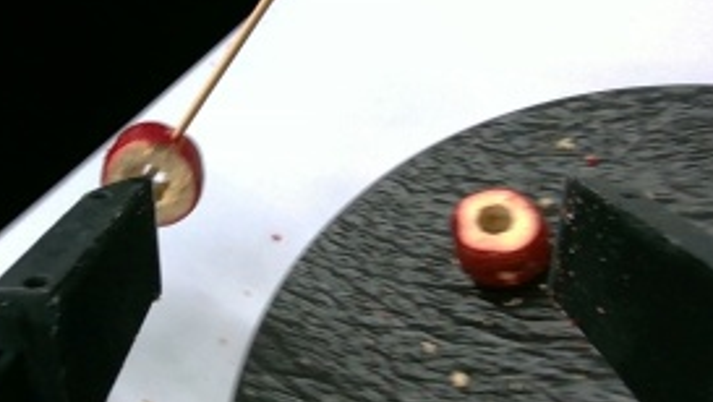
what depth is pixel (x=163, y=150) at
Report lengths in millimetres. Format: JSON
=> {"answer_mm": 152}
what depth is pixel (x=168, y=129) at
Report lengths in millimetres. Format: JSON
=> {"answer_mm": 157}
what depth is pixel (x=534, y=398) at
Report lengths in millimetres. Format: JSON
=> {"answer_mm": 160}
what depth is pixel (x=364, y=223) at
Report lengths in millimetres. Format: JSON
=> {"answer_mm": 220}
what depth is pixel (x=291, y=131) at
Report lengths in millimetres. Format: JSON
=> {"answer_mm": 337}
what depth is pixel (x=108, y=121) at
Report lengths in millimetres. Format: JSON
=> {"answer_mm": 1214}
